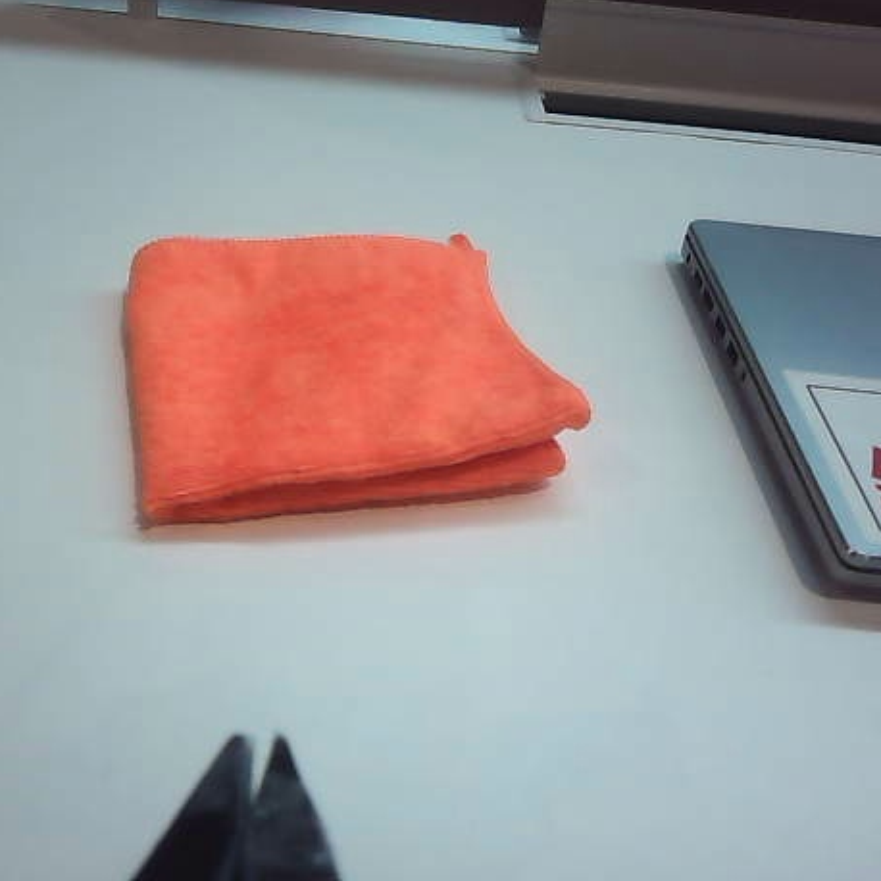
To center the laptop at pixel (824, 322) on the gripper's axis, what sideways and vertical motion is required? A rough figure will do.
You'd move 21 centimeters to the right and 6 centimeters down.
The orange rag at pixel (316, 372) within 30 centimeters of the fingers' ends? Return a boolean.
True
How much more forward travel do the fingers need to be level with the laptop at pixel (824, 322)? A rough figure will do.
28 centimeters along the approach axis.
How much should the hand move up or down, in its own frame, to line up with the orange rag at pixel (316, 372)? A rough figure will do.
You'd move 6 centimeters down.
